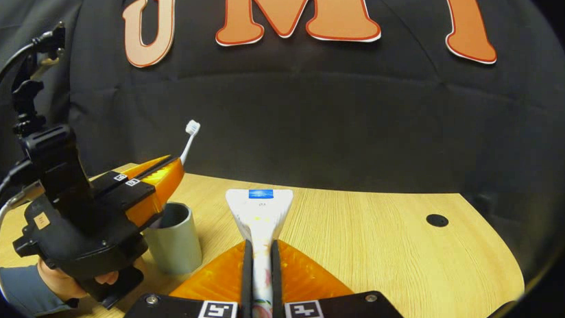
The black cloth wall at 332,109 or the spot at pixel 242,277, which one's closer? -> The spot at pixel 242,277, by the look of it.
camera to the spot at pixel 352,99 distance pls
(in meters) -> Estimated at 0.406 m.
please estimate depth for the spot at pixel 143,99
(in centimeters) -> 54.3 cm from the camera.
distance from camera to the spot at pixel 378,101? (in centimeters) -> That's 39.3 cm.
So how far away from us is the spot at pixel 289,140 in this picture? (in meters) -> Estimated at 0.478 m.
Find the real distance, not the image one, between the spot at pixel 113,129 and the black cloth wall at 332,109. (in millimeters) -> roughly 727 mm
